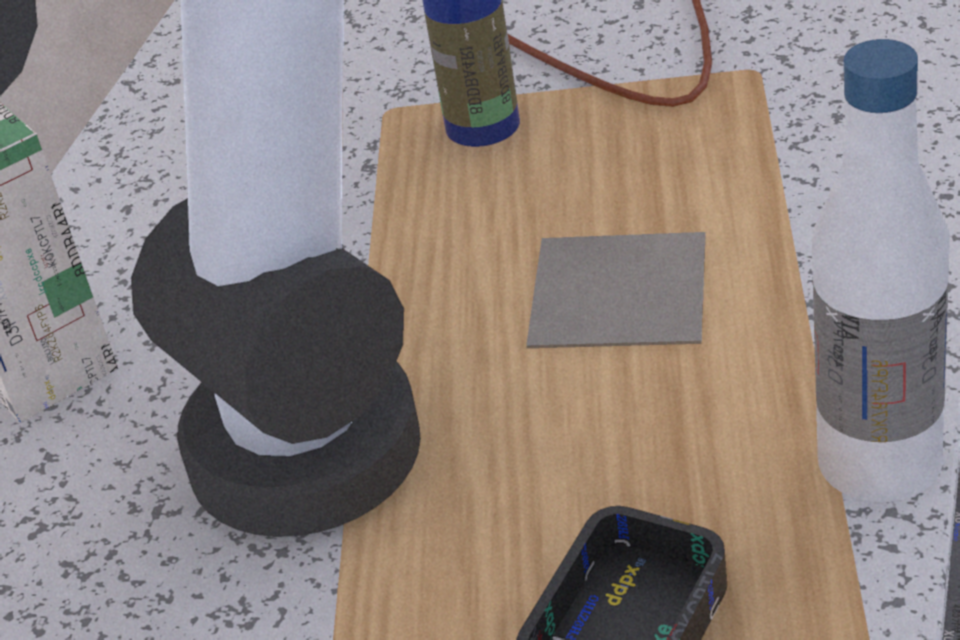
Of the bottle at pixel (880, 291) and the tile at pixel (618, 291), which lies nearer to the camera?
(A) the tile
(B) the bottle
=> B
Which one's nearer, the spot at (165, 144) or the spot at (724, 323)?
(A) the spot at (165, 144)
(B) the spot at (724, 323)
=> B
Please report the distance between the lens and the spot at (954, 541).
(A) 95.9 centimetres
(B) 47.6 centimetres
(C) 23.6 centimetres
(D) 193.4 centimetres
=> D
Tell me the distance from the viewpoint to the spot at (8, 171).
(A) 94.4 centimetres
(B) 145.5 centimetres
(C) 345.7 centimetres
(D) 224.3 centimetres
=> A
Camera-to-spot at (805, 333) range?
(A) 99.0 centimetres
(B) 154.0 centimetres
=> A
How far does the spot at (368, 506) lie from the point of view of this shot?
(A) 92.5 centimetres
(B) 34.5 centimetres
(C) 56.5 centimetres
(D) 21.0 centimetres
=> A
